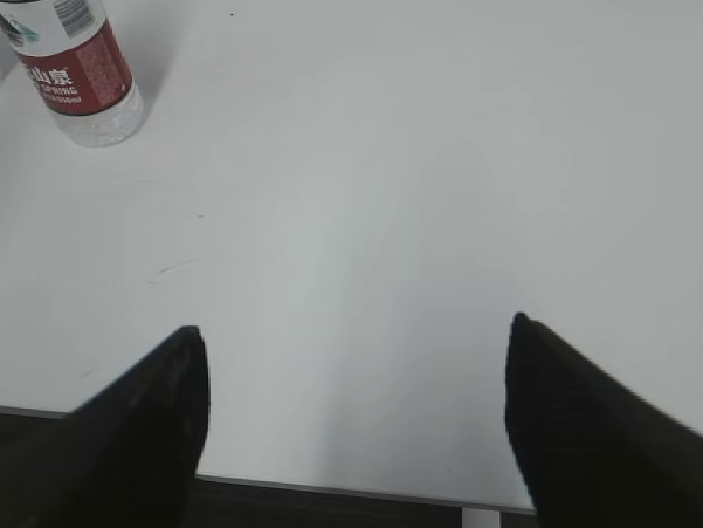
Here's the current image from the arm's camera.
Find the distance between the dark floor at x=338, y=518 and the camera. 29 cm.
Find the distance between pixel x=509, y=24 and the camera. 45 cm.
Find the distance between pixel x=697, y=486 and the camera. 7 cm.
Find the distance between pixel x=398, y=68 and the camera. 43 cm.
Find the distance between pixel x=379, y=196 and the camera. 37 cm.
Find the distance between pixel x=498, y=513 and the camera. 29 cm.
